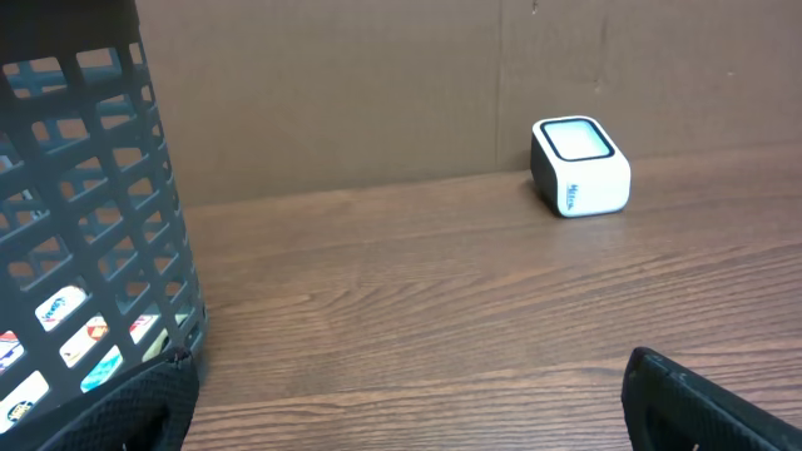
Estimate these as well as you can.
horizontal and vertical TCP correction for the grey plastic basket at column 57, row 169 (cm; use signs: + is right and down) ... -15.4, -1.6
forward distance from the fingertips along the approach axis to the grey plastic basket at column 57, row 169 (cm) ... 10.2
